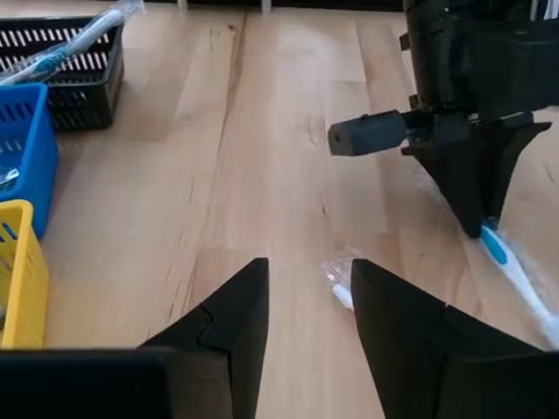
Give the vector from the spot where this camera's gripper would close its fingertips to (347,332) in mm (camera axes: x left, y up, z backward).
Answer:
(-31, -54, -116)

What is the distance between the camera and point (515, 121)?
0.768ft

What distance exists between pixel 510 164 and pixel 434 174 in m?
0.047

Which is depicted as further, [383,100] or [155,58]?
[155,58]

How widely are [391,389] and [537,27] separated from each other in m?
0.203

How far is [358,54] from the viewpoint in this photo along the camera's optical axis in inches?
16.79

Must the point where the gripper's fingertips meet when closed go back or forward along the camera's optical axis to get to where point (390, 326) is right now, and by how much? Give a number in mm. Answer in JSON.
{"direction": "back", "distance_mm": 32}

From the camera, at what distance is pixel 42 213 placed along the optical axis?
0.256 m

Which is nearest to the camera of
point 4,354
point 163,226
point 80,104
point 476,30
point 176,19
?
point 4,354

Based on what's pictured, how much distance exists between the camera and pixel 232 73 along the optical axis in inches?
15.46

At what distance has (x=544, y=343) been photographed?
0.738ft

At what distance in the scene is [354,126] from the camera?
215mm

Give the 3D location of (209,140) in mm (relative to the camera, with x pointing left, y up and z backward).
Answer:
(61, 60, -328)

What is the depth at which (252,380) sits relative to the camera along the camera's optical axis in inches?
3.13

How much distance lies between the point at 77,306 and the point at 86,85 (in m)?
0.167

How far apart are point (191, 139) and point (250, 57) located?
0.143m

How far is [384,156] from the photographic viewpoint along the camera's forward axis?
12.71 inches

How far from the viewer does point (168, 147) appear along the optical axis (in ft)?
1.049

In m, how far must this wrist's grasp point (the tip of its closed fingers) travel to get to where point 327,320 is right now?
0.131

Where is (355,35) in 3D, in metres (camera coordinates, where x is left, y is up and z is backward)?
(-0.091, 0.209, -0.453)

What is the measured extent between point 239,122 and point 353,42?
19.6 cm

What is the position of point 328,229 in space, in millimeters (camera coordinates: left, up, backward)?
(-35, -15, -272)

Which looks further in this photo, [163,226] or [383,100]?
[383,100]

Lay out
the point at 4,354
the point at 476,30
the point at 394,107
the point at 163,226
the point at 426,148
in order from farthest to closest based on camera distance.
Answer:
the point at 394,107 > the point at 163,226 > the point at 426,148 > the point at 476,30 > the point at 4,354

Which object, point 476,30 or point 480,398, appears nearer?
point 480,398

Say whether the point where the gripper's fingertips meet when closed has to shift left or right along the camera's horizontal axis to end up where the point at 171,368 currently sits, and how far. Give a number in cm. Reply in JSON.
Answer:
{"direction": "left", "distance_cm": 2.1}

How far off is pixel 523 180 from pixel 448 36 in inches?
6.27
